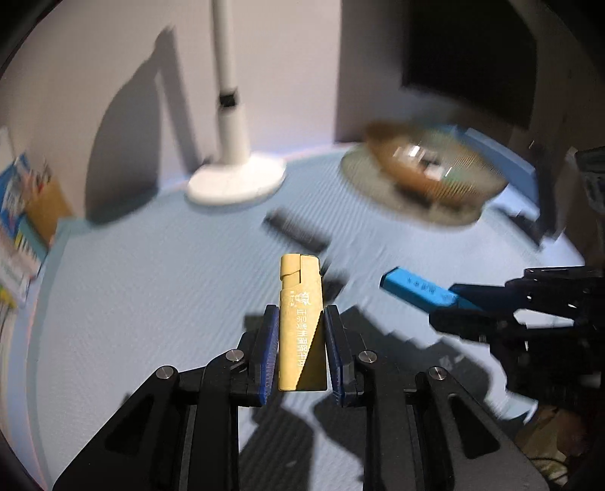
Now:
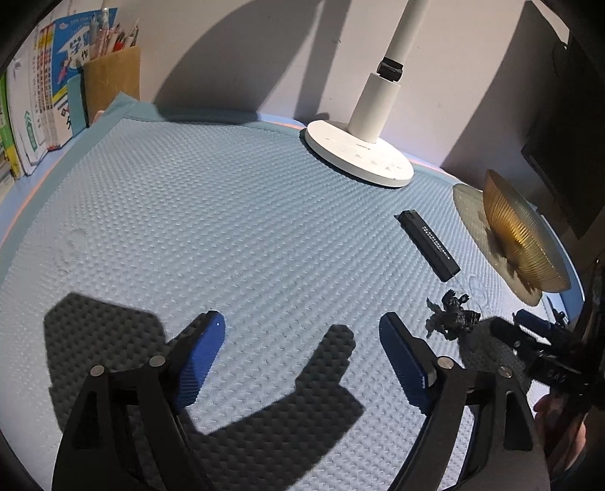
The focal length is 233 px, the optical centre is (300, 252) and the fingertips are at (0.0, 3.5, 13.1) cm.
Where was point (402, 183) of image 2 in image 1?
[271, 188]
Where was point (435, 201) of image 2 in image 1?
[314, 186]
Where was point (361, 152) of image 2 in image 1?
[232, 179]
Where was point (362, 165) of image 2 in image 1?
[234, 190]
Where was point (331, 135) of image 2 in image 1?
[205, 180]
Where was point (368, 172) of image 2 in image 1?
[239, 194]
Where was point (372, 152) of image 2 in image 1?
[243, 174]
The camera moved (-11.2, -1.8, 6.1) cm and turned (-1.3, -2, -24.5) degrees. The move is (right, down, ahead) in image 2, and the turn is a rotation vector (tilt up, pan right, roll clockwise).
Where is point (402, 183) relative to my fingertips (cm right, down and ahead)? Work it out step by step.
In image 1: (271, 188)
Lens distortion: too large to triangulate
Estimated depth ~ 25.2 cm
Right of the camera ~ 12.3 cm
Down from the camera ~ -8.3 cm
Offset = (right, down, depth) - fingertips = (12.3, -8.3, 25.2) - (0.0, 3.5, 13.1) = (12.3, -11.8, 12.1) cm
Between the fingers? no
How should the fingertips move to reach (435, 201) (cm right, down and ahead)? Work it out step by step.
In image 1: (314, 186)
Lens distortion: too large to triangulate
Estimated depth ~ 27.7 cm
Right of the camera ~ 18.8 cm
Down from the camera ~ -7.0 cm
Offset = (right, down, depth) - fingertips = (18.8, -7.0, 27.7) - (0.0, 3.5, 13.1) = (18.8, -10.5, 14.6) cm
Between the fingers? no
